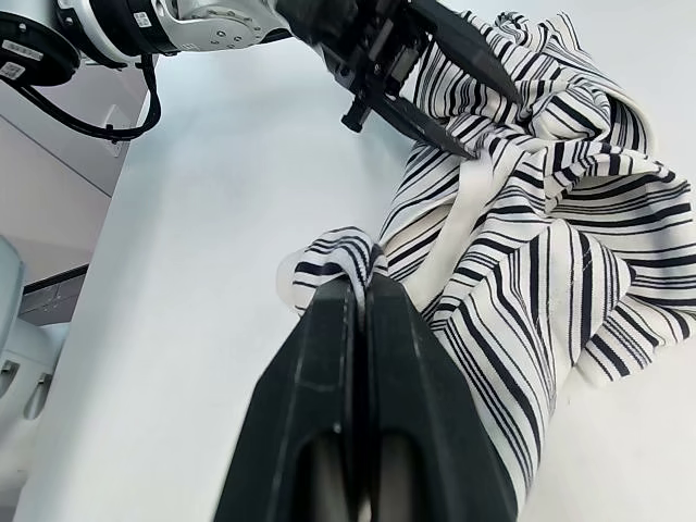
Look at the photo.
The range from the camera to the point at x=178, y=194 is 309 mm.
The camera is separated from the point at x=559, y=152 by 149 mm.
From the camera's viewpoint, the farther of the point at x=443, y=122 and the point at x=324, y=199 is the point at x=324, y=199.
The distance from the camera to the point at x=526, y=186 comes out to 145 mm.
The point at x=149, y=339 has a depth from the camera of 242 mm.
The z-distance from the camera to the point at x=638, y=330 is 133 mm.
